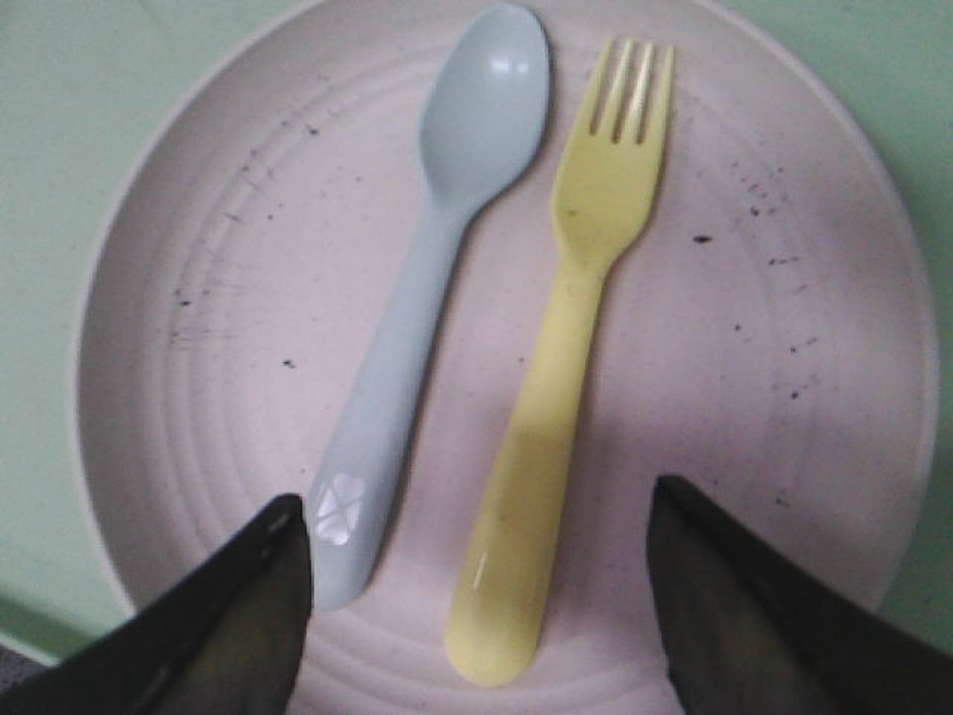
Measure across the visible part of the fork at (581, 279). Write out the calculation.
Physical span ≈ 16.1 cm
Opposite edges: (476, 683), (643, 43)
Span in pixels = √((643 − 476)² + (683 − 43)²) = 661 px
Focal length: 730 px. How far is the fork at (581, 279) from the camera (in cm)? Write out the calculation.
Distance from the camera = focal length × physical span ÷ span in pixels = 730 × 16.1 ÷ 661 = 17.8 cm
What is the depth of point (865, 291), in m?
0.171
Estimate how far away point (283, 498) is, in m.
0.112
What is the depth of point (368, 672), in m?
0.180
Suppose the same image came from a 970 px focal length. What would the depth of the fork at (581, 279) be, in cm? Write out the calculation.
Distance from the camera = focal length × physical span ÷ span in pixels = 970 × 16.1 ÷ 661 = 23.6 cm
